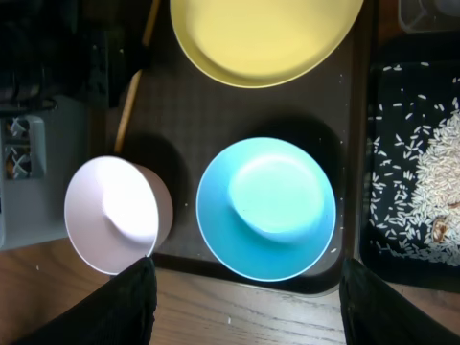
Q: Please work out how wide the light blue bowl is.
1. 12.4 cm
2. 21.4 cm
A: 1
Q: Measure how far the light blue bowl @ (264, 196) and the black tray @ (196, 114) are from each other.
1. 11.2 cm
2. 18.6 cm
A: 1
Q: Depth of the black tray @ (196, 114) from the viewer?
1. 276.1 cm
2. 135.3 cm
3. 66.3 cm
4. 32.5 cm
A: 4
